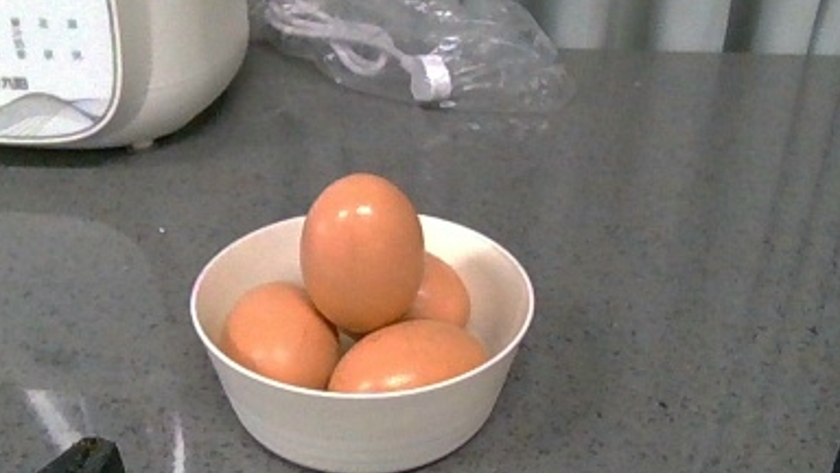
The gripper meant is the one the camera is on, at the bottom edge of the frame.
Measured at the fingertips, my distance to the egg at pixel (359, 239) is 18.9 cm.
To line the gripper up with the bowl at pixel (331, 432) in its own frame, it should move 2.6 cm left and 11.0 cm down.
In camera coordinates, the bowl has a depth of 27.0 cm.
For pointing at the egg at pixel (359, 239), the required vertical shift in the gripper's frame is down.
